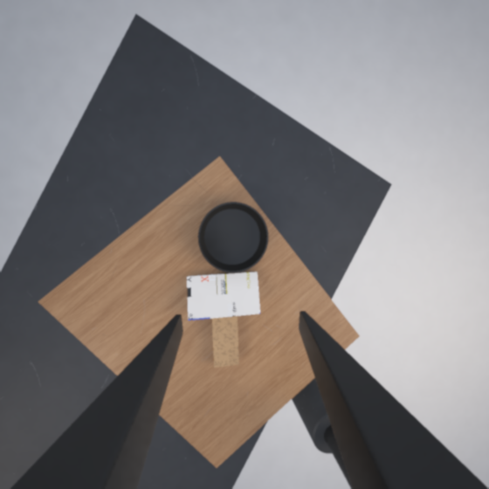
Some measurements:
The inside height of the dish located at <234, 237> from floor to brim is 20 mm.
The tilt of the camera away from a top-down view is 11 deg.
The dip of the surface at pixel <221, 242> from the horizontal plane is 0 deg.
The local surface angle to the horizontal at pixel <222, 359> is 0 deg.
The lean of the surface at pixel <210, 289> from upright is 77 deg.
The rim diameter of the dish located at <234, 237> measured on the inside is 115 mm.
